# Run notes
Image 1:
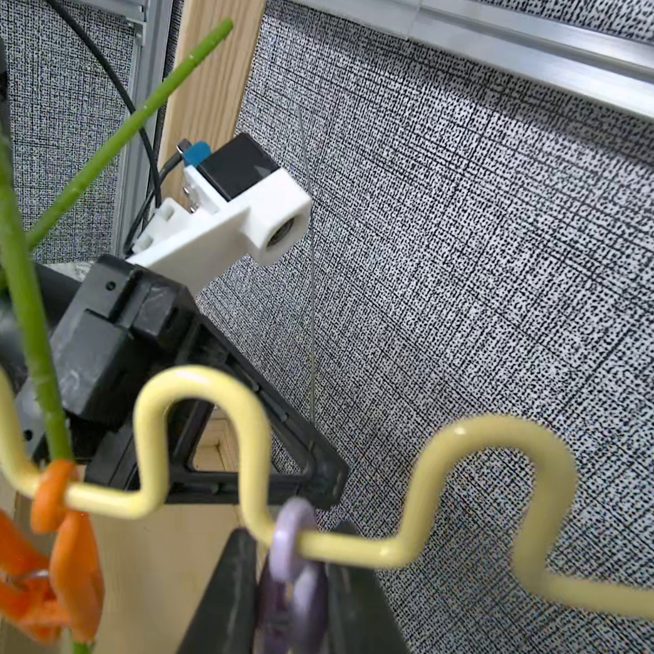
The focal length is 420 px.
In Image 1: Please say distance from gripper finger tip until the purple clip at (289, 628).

1.4 centimetres.

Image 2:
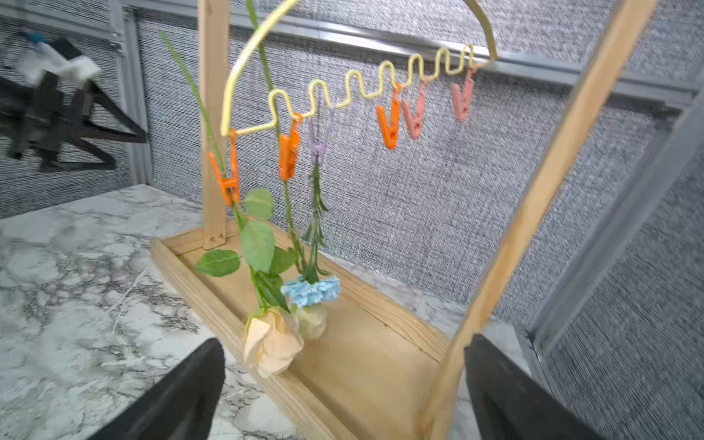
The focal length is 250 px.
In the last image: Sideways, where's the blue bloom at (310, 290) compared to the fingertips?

4.5 centimetres left.

